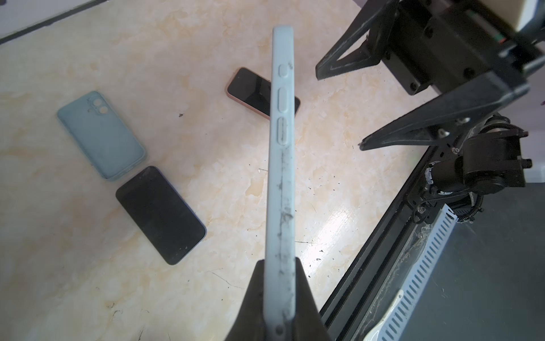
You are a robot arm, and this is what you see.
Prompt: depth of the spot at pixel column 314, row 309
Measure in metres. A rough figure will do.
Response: About 0.06 m.

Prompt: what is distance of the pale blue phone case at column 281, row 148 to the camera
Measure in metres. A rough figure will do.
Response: About 0.08 m.

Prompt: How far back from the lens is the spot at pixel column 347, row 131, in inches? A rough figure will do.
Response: About 17 in.

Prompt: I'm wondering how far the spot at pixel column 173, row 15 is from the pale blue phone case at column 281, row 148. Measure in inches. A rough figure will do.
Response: About 20 in.

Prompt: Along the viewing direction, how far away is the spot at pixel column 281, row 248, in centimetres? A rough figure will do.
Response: About 7 cm.

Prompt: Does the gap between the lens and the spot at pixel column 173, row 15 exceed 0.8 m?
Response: No.

